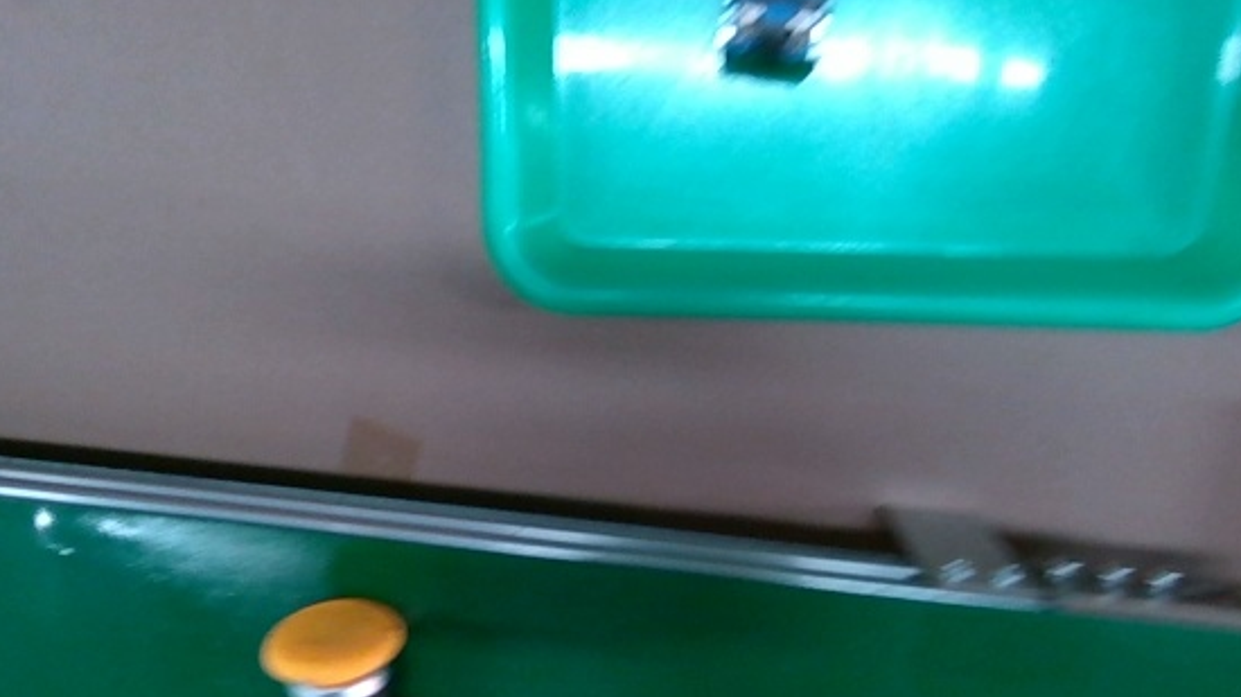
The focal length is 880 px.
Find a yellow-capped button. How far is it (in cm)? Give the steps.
Position in the image: (341, 641)
Opposite edges: (262, 643), (402, 643)
Apparent size = 402 - 262 = 140 px
Actual size ≈ 4.2 cm
Distance = focal length · actual size / apparent size = 880 · 4.2 / 140 = 26.4 cm
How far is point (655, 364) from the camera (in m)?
0.31
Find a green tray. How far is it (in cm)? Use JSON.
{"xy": [1014, 145], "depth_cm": 28.0}
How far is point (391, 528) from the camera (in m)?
0.27
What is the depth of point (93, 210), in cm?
32.1
